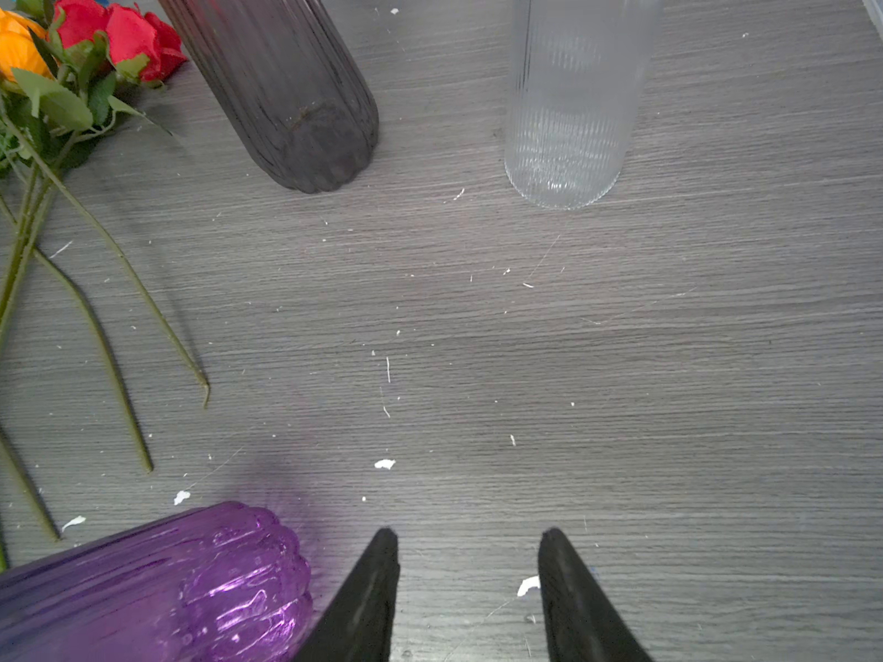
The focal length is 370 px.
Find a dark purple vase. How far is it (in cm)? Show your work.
Pixel: (285, 97)
Endpoints: (222, 109), (343, 41)
Apparent span = √((343 - 222)² + (109 - 41)²) = 139 px
Actual span ≈ 8.8 cm
Depth = focal length · actual span / apparent span = 370 · 8.8 / 139 = 23.4 cm
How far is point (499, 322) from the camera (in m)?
0.249
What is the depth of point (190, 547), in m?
0.178
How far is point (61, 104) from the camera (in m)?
0.310
